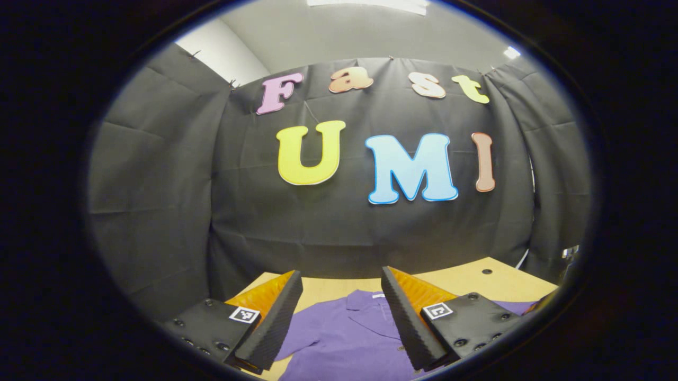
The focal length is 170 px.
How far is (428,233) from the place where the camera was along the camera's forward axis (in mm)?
648

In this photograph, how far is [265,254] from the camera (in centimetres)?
77.6

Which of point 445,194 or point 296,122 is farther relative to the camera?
point 296,122

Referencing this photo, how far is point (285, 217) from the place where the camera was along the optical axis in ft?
2.524

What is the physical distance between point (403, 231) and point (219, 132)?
1.333 meters

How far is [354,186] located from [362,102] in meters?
0.514

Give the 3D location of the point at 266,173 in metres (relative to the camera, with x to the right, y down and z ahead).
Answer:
(-0.376, -0.120, 0.815)

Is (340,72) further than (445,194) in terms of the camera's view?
Yes

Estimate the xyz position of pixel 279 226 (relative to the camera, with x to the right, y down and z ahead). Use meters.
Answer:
(-0.288, 0.179, 0.771)

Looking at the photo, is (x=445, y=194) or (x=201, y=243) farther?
(x=201, y=243)

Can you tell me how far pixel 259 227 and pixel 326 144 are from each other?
58.4cm

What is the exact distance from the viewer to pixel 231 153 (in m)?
0.876

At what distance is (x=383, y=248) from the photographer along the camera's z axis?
67.7cm

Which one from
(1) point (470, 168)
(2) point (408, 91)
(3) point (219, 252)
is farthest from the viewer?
(3) point (219, 252)

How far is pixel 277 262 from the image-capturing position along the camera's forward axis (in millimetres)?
761

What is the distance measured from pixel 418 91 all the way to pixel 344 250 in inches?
39.71

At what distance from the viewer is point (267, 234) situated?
0.780m

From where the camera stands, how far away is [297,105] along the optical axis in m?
0.848

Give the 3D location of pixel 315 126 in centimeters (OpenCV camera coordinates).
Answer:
(-12.1, -39.5, 80.4)

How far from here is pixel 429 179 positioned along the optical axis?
0.646 meters

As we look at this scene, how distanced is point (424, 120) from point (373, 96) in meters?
0.309

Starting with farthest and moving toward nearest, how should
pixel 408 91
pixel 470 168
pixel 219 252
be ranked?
1. pixel 219 252
2. pixel 408 91
3. pixel 470 168

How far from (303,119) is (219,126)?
69.8cm
